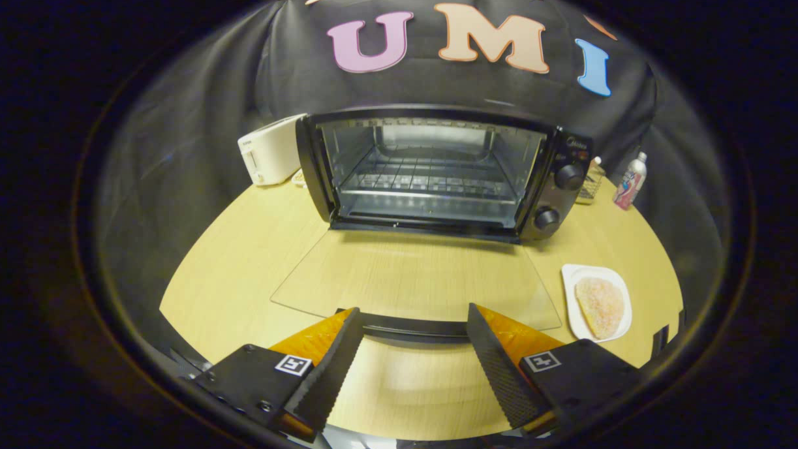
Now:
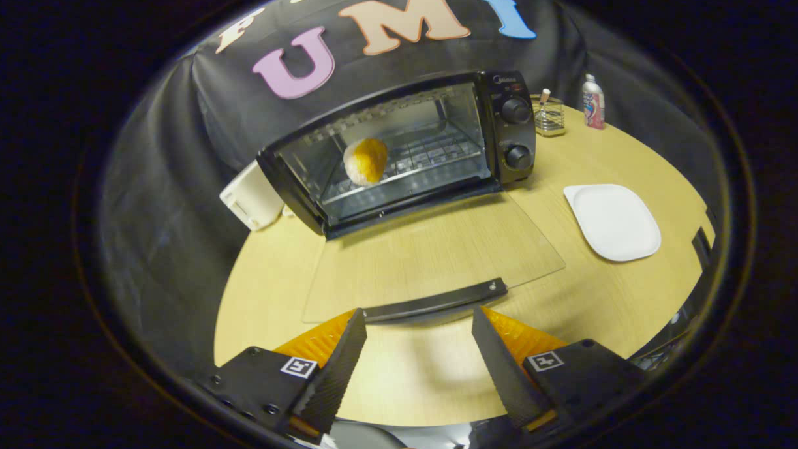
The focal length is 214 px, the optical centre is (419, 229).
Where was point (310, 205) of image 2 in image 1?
[328, 189]
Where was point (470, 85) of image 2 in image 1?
[542, 136]
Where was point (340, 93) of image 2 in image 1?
[395, 84]
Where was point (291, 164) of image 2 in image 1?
[327, 141]
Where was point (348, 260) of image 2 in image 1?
[345, 255]
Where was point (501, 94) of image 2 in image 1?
[565, 157]
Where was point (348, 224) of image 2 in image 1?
[357, 221]
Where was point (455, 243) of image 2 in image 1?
[456, 277]
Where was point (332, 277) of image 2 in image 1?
[320, 268]
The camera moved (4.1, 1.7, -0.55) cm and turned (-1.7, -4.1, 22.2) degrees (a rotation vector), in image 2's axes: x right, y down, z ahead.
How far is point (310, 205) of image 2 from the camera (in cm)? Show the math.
Match in image 1: (328, 189)
Lens distortion: too large to triangulate
Depth by eye: about 27.2 cm
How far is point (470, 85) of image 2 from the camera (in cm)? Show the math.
Match in image 1: (542, 136)
Lens distortion: too large to triangulate
Depth by eye: about 17.5 cm
